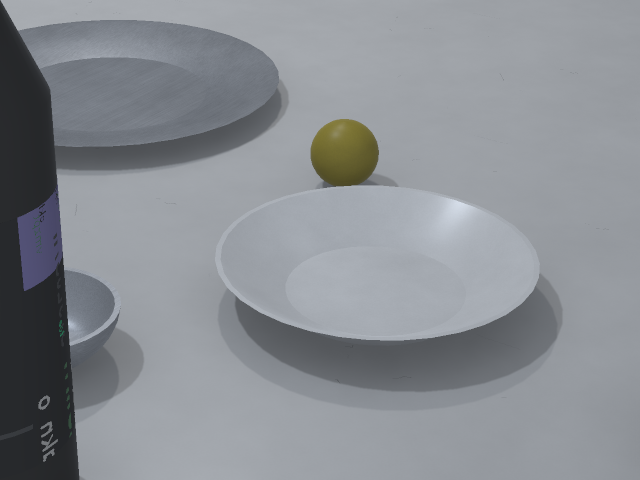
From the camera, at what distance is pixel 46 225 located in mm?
524

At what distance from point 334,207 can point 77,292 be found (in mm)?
169

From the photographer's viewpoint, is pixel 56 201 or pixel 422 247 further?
pixel 422 247

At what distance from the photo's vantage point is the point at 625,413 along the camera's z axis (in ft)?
2.19

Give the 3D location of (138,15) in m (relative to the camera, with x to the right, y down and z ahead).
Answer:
(-0.151, -0.187, 1.168)

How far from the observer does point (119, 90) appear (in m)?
1.01

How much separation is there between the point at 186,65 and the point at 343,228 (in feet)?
0.96

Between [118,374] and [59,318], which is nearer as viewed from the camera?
[59,318]

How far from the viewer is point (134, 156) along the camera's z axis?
91.9 cm

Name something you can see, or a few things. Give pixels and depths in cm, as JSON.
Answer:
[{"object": "ball", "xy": [344, 153], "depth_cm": 85.6}]

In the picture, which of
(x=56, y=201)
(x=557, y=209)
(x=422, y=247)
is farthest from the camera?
(x=557, y=209)

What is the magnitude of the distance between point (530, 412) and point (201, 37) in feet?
1.69

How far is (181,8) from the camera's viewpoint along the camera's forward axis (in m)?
1.19

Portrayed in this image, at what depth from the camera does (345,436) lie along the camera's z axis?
64.8 cm

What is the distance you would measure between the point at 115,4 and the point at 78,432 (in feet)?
2.04

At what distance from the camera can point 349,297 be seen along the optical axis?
753 millimetres

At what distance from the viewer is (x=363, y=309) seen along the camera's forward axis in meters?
0.74

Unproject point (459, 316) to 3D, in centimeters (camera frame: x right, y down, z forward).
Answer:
(7.3, 4.0, 73.4)
